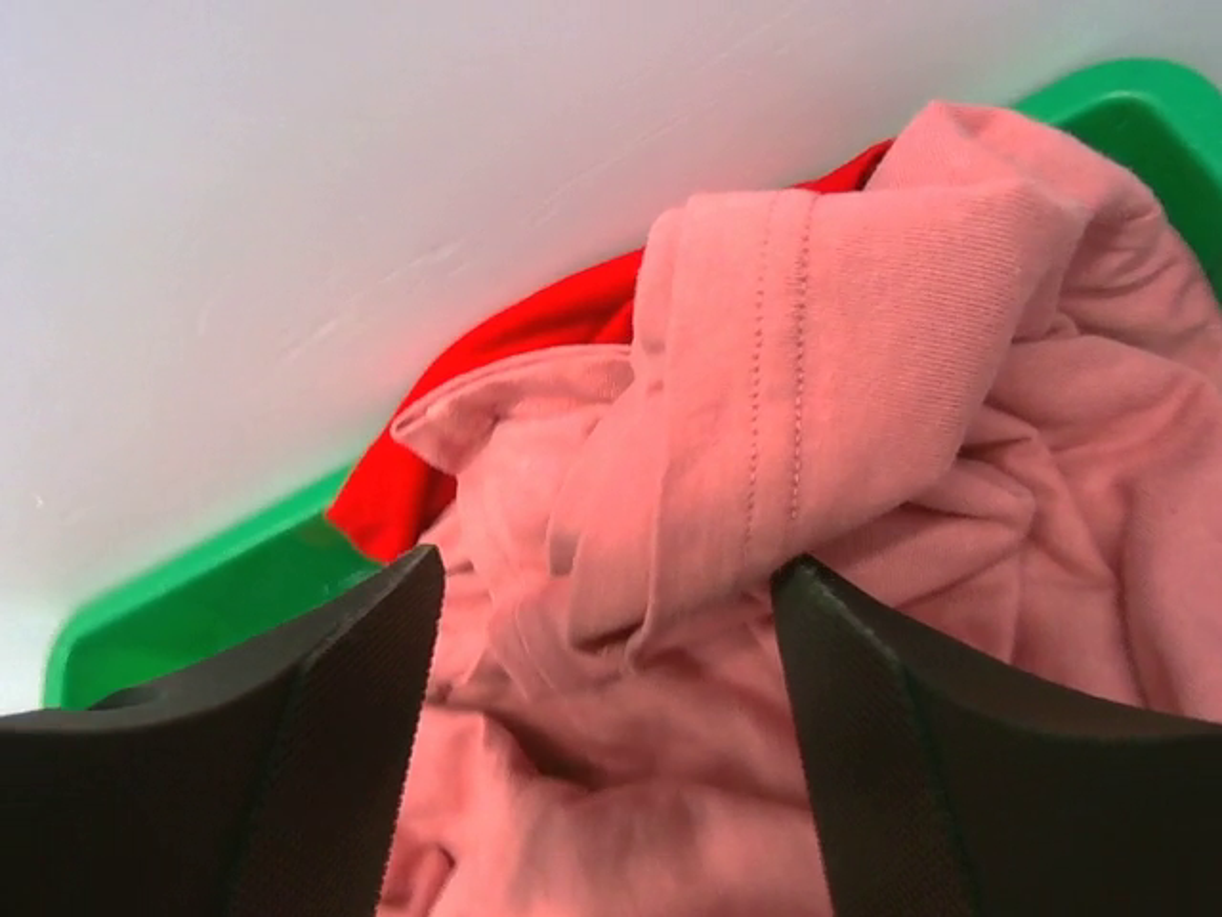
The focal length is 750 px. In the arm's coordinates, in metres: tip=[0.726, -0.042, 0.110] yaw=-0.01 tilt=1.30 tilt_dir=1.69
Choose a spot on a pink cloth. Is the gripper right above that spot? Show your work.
Pink cloth: pixel (936, 381)
Where the gripper would land: (604, 563)
Gap right in the image ≈ 0.065 m
Gap up in the image ≈ 0.015 m
Image right, in the arm's axes = (cos(yaw), sin(yaw)) = (cos(-0.01), sin(-0.01)) = (1.000, -0.010)
Image up, in the arm's axes = (-sin(yaw), cos(yaw)) = (0.010, 1.000)
Move = gap right × image right + gap up × image up = 0.065 × (1.000, -0.010) + 0.015 × (0.010, 1.000) = (0.065, 0.014) m
Goal = tip + move = (0.726, -0.042) + (0.065, 0.014) = (0.791, -0.028) m
Length of the move = √(0.065² + 0.014²) = 0.066 m
Lined up (within 0.02 m)? 0.066 ≥ 0.02, so no
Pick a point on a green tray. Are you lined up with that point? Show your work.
Green tray: pixel (1148, 113)
Where the gripper would land: (604, 563)
Gap right in the image ≈ 0.117 m
Gap up in the image ≈ 0.094 m
Image right, in the arm's axes = (cos(yaw), sin(yaw)) = (cos(-0.01), sin(-0.01)) = (1.000, -0.010)
Image up, in the arm's axes = (-sin(yaw), cos(yaw)) = (0.010, 1.000)
Move = gap right × image right + gap up × image up = 0.117 × (1.000, -0.010) + 0.094 × (0.010, 1.000) = (0.118, 0.093) m
Goal = tip + move = (0.726, -0.042) + (0.118, 0.093) = (0.844, 0.051) m
Length of the move = √(0.118² + 0.093²) = 0.150 m
Lined up (within 0.02 m)? 0.150 ≥ 0.02, so no
